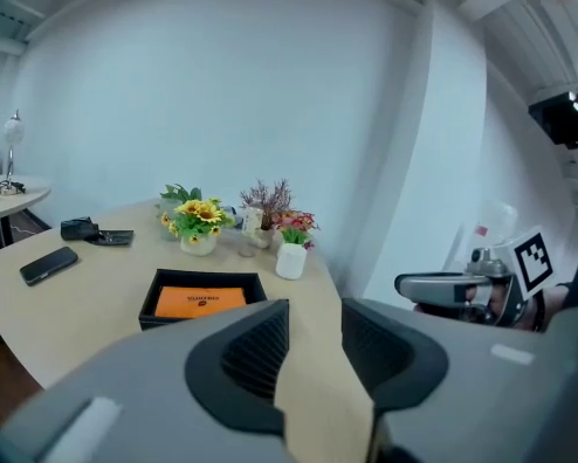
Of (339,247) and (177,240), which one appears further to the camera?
(339,247)

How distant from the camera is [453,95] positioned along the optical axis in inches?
22.49

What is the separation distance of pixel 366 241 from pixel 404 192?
0.370 m

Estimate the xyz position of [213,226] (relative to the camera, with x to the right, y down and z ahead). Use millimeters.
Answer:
(-229, -14, 525)

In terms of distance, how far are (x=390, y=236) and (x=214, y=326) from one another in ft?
3.007

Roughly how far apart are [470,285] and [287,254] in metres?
0.454

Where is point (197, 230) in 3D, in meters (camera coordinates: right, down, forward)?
(-0.274, 0.001, 0.508)

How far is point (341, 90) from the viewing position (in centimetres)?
82.8

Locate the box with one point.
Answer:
(156, 298)

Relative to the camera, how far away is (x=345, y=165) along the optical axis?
0.958m

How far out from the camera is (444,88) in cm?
56.9

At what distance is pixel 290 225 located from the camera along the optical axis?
0.605 metres

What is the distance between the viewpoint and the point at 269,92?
0.843m

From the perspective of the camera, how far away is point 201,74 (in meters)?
0.801

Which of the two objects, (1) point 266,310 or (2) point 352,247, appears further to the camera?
(2) point 352,247

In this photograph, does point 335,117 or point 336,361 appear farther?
point 335,117

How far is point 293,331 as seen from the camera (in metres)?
0.367

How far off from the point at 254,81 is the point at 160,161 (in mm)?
749
